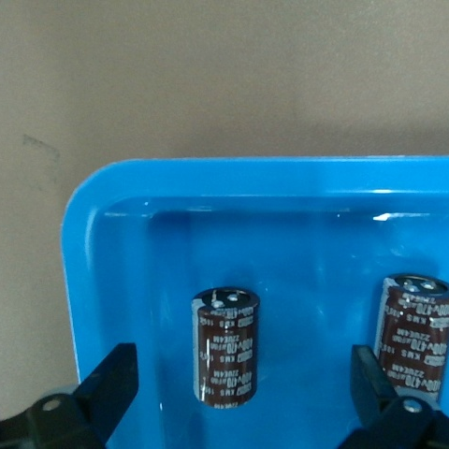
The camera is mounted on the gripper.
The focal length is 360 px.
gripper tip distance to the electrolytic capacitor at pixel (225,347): 2.1 cm
